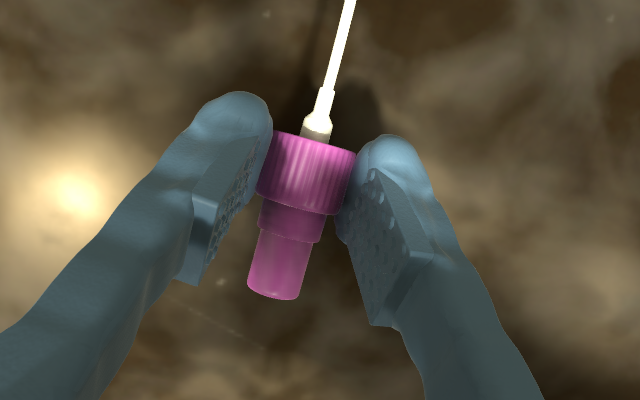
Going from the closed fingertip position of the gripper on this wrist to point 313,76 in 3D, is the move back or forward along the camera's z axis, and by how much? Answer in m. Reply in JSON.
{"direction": "forward", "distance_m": 0.039}

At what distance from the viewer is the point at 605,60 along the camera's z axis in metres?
0.179

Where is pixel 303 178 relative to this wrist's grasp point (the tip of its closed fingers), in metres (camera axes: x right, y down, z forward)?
(0.000, 0.004, -0.013)

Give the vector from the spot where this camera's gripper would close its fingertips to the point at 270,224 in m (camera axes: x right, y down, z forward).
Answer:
(-0.008, 0.014, -0.008)

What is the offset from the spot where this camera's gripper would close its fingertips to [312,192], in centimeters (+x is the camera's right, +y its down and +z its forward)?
(0.2, 0.7, -1.2)

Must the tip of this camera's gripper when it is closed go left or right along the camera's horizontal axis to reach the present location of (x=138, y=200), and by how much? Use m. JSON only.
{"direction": "left", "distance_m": 0.027}

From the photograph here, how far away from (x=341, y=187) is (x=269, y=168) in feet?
0.058

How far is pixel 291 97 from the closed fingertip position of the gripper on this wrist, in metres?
0.048

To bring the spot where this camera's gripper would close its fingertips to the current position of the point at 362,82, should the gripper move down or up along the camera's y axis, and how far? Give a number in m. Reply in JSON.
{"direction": "up", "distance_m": 0.030}

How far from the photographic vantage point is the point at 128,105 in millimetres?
173

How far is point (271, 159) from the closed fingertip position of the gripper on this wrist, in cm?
1.3

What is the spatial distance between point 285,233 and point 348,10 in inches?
2.16

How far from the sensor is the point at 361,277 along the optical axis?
12.0 cm

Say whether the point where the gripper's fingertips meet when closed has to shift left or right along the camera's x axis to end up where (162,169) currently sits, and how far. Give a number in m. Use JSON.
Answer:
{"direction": "left", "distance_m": 0.026}

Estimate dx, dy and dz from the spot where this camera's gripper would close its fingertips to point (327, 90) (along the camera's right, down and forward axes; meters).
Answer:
(0.005, -0.018, -0.006)

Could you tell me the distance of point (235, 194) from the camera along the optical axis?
0.367 ft

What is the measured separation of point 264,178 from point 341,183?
18mm

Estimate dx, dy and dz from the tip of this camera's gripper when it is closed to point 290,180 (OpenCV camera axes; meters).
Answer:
(-0.003, 0.004, -0.013)

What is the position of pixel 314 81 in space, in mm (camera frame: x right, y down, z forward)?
(-2, -38, 175)

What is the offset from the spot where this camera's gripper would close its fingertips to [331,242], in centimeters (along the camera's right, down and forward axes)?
(0.8, 2.3, 5.0)
